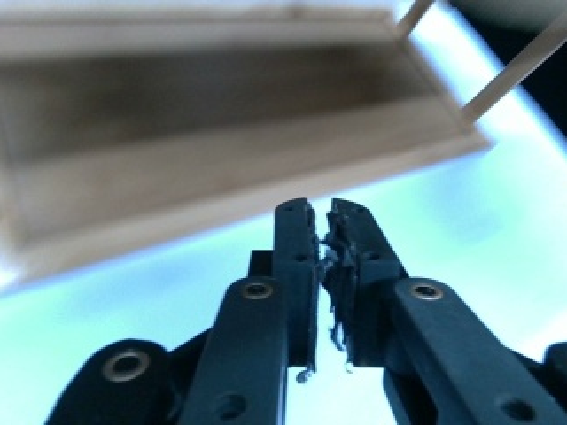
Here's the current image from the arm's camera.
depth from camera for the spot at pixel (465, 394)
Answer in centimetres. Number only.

5.0

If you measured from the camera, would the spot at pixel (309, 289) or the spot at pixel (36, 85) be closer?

spot at pixel (309, 289)

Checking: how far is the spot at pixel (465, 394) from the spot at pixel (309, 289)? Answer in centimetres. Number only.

3.8

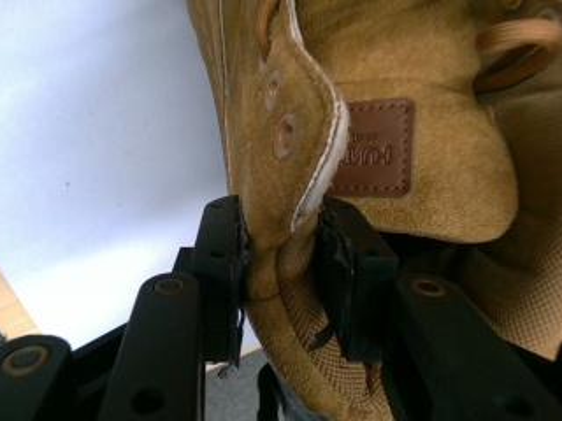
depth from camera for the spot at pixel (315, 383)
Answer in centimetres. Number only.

8.8

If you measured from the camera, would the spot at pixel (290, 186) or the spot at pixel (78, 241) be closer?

spot at pixel (290, 186)

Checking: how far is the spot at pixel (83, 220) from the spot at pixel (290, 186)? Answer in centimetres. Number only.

18.4

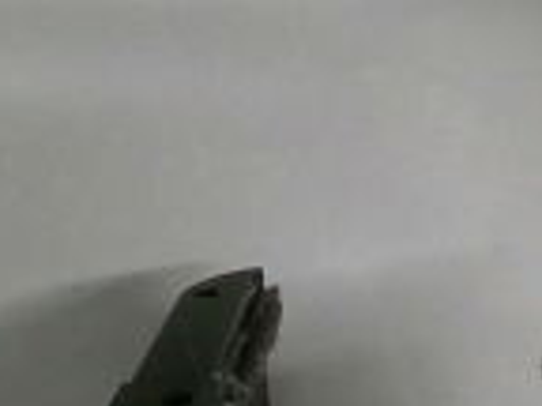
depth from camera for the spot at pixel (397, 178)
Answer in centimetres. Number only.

14.5

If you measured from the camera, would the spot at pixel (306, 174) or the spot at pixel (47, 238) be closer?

spot at pixel (47, 238)

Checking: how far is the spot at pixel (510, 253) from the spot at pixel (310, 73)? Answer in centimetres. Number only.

4.9

